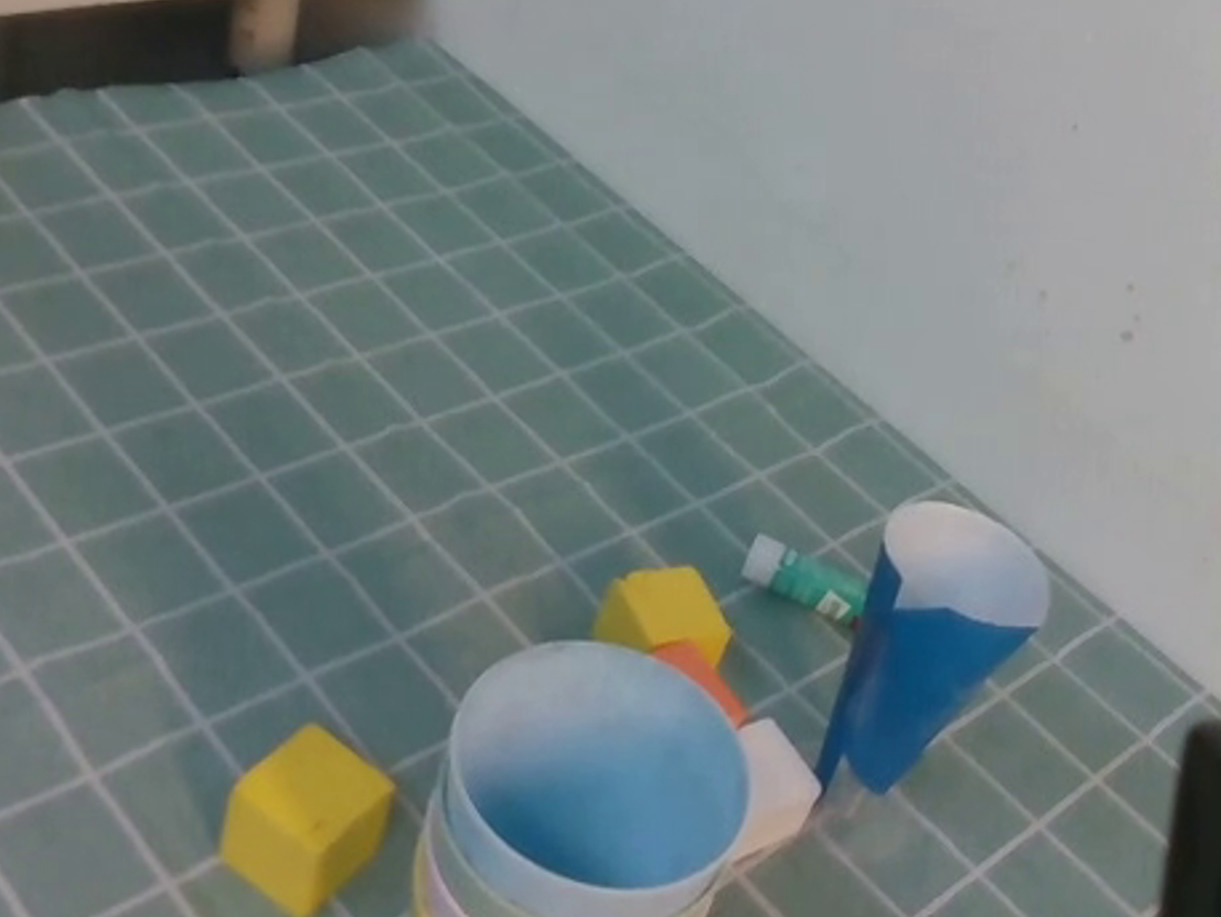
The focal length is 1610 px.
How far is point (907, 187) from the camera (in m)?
0.687
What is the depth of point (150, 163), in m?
0.738
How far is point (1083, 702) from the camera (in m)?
0.611
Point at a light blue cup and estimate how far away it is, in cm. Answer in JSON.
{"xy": [598, 782], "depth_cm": 44.9}
